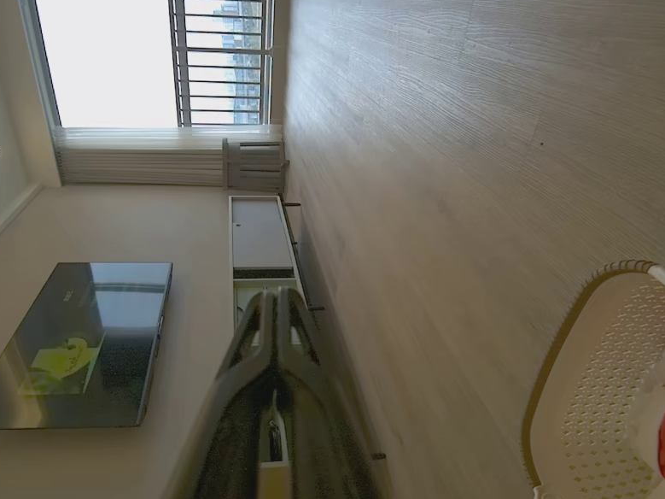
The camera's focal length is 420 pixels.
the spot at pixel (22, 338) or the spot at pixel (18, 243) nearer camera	spot at pixel (22, 338)
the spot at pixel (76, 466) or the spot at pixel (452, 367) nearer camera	spot at pixel (452, 367)
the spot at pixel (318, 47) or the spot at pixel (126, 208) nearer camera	spot at pixel (318, 47)
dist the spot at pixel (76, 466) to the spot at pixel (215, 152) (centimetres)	256
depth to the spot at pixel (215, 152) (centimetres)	348
